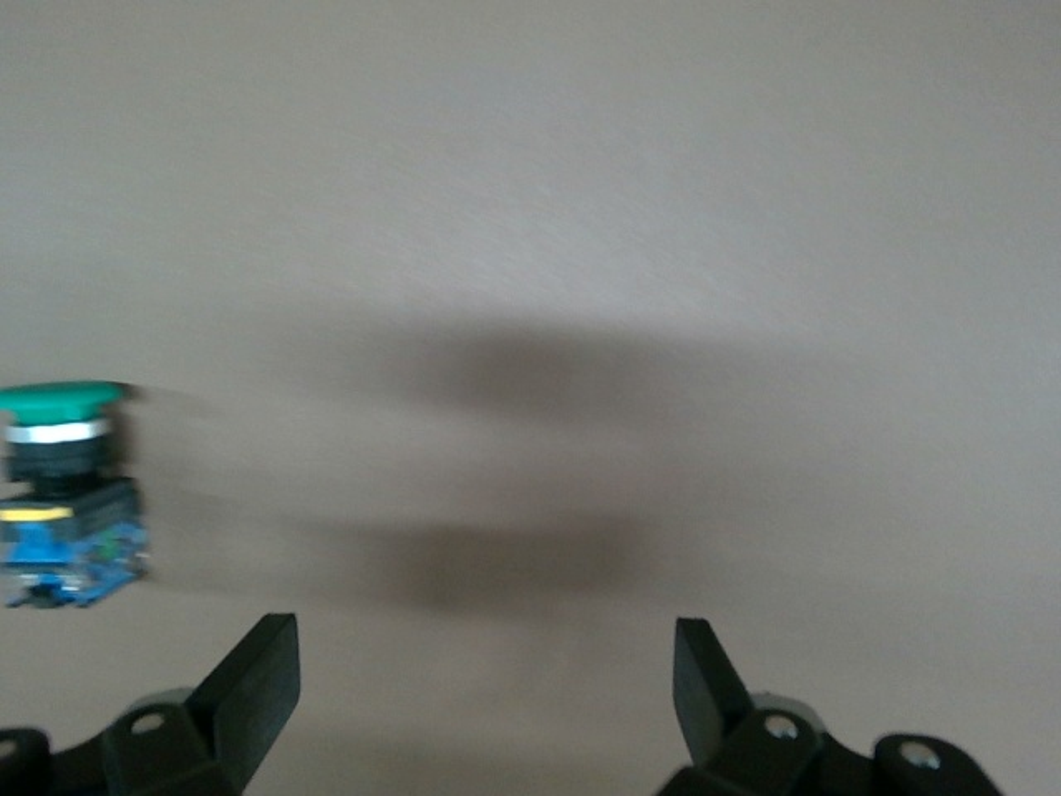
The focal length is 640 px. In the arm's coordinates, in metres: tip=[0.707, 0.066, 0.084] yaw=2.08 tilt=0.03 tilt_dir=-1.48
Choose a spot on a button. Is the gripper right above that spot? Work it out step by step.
Button: at (67, 488)
Spot straight below the gripper: (510, 535)
Error right in the picture ≈ -0.155 m
Error up in the picture ≈ 0.025 m
Picture right, in the arm's axes = (cos(yaw), sin(yaw)) = (cos(2.08), sin(2.08)) = (-0.487, 0.873)
Picture up, in the arm's axes = (-sin(yaw), cos(yaw)) = (-0.873, -0.487)
Move = error right × picture right + error up × picture up = -0.155 × (-0.487, 0.873) + 0.025 × (-0.873, -0.487) = (0.054, -0.147) m
Goal = tip + move = (0.707, 0.066) + (0.054, -0.147) = (0.761, -0.081) m
Length of the move = √(0.054² + (-0.147)²) = 0.157 m
Lined up (within 0.02 m)? 0.157 ≥ 0.02, so no
